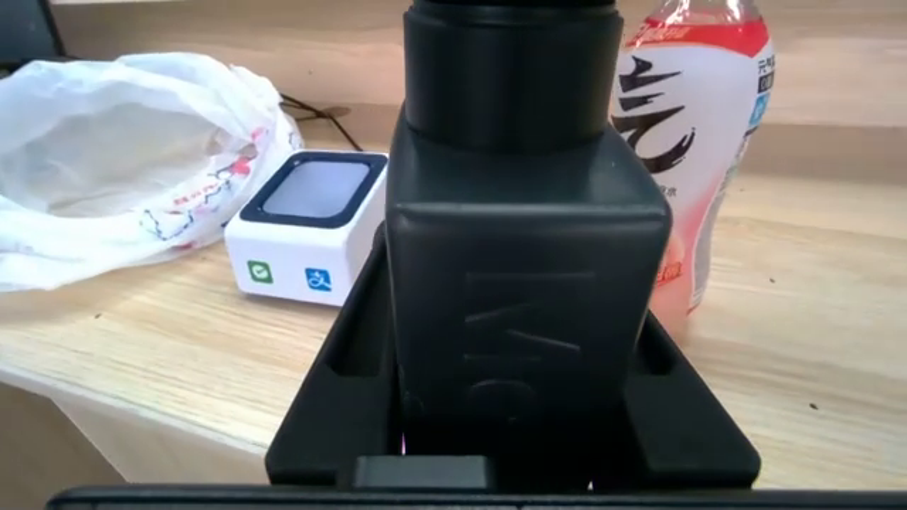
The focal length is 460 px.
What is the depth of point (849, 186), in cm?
39.6
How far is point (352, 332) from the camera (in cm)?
8.9
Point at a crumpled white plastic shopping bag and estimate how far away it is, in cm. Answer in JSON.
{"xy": [128, 135], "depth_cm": 53.0}
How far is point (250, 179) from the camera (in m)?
0.42
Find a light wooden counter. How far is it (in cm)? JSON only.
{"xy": [794, 369], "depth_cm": 26.4}
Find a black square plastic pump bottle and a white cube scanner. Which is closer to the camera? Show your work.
Black square plastic pump bottle: at (517, 255), depth ≈ 5.8 cm
White cube scanner: at (306, 227), depth ≈ 30.3 cm
Depths: 5.8 < 30.3
Answer: black square plastic pump bottle
